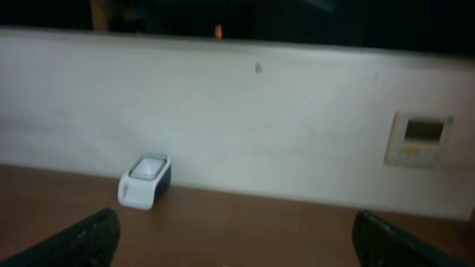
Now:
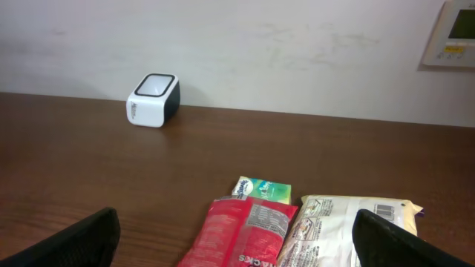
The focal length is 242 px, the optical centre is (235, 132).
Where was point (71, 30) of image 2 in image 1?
[78, 113]
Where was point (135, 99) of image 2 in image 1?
[128, 182]
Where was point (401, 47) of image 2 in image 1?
[367, 145]
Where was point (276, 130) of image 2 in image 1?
[260, 217]
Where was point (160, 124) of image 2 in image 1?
[149, 207]
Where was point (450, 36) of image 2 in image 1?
[404, 140]
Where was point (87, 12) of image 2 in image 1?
[96, 99]
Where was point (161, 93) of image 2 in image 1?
[153, 177]
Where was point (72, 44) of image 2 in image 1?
[76, 124]
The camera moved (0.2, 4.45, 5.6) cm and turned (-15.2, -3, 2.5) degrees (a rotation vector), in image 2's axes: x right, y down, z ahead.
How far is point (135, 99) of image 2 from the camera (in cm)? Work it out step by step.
In image 1: (128, 182)
Lens distortion: small
Without the rotation = (128, 182) rotated by (15.2, 3, -2.5) degrees = (146, 121)
Disparity in y = 121 − 99 = 22 px
Pixels from centre = 121 − 132 = -11 px
Depth = (focal length × move down − pixels from centre × move ahead) ÷ disparity = (242 × 4.45 − (-11) × 5.6) ÷ 22 = (1076.9 − (-61.6)) ÷ 22 = 1138.5 ÷ 22 = 51.8 cm
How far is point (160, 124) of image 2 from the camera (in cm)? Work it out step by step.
In image 1: (149, 207)
Lens distortion: small
Without the rotation = (149, 207) rotated by (15.2, 3, -2.5) degrees = (168, 143)
Disparity in y = 143 − 124 = 19 px
Pixels from centre = 143 − 132 = 11 px
Depth = (focal length × move down − pixels from centre × move ahead) ÷ disparity = (242 × 4.45 − 11 × 5.6) ÷ 19 = (1076.9 − 61.6) ÷ 19 = 1015.3 ÷ 19 = 53.4 cm
